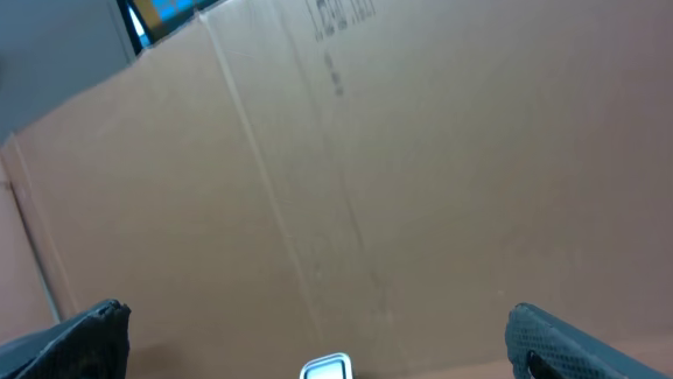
Range to the surface at (9, 324)?
1. 90 cm
2. 54 cm
1

The surface at (89, 162) vs the surface at (385, 130): is the first one nearer the camera?
1. No
2. Yes
1

In this picture, how far from the camera is the surface at (98, 245)?
1. 41 cm
2. 87 cm
2

What is the depth value of the surface at (581, 259)?
1. 82 cm
2. 118 cm
3. 58 cm
4. 40 cm
3

Quick one: depth of the surface at (128, 7)?
1. 123 cm
2. 80 cm
3. 290 cm
4. 189 cm
3

Let me know the depth of the surface at (159, 301).
1. 46 cm
2. 84 cm
2

